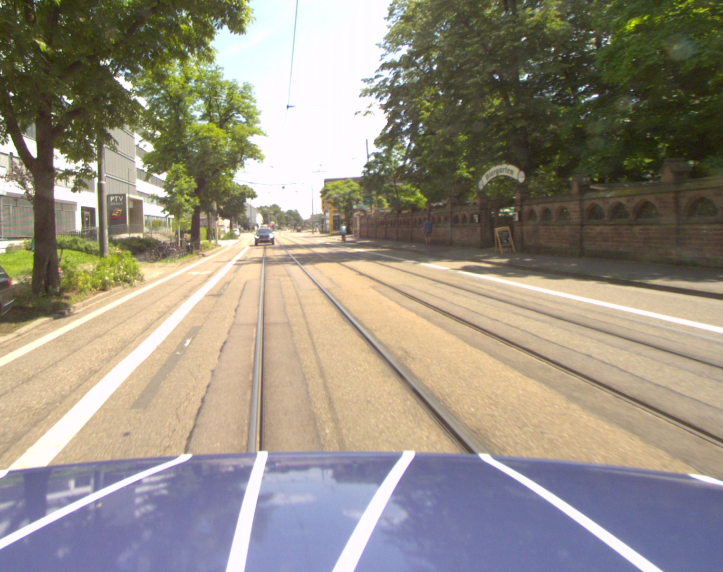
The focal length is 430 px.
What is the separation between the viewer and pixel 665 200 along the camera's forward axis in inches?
538

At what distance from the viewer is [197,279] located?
46.4ft

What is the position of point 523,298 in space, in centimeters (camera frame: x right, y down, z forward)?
(316, 19, 1013)

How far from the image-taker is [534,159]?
2878 cm

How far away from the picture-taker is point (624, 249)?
50.3 ft

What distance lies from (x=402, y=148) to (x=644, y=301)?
3055cm

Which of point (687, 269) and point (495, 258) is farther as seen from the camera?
point (495, 258)

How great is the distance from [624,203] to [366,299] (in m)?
9.81

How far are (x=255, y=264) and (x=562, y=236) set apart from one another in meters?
12.0

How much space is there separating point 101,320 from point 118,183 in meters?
42.5

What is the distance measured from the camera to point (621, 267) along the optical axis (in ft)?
48.1

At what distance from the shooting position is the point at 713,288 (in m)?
11.0

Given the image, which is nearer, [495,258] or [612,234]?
[612,234]

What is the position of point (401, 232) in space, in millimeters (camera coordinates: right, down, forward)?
(2750, -4406, 36533)

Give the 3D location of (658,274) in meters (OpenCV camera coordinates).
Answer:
(7.14, -0.40, 12.99)

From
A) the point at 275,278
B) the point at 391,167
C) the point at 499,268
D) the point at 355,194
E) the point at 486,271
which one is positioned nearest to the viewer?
the point at 275,278

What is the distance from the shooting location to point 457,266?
1702 centimetres

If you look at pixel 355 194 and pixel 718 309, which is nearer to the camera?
pixel 718 309

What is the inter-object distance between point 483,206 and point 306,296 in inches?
628

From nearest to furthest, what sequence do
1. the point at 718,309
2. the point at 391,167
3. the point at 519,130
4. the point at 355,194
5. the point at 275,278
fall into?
the point at 718,309
the point at 275,278
the point at 519,130
the point at 391,167
the point at 355,194

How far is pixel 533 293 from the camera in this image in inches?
428

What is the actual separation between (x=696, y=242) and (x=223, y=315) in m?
12.1

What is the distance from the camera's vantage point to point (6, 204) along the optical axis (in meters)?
23.1
